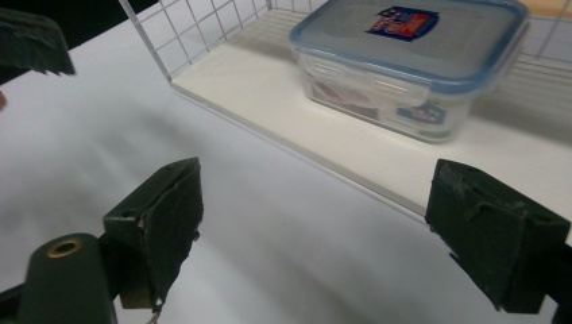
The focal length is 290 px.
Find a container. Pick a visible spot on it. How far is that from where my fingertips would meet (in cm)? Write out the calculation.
Where the fingertips would meet: at (308, 178), depth ≈ 11.2 cm
Container: at (402, 58), depth ≈ 15.6 cm
Ahead = object depth − fingertip depth = 15.6 − 11.2 = 4.4 cm
Right of the fingertips ≈ 5.4 cm
Down from the fingertips ≈ -6.2 cm
Straight-line distance = √(ahead² + right² + down²) = √(4.4² + 5.4² + (-6.2)²) = 9.3 cm
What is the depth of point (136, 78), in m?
0.33
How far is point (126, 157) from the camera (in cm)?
24.8
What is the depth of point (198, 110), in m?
0.27
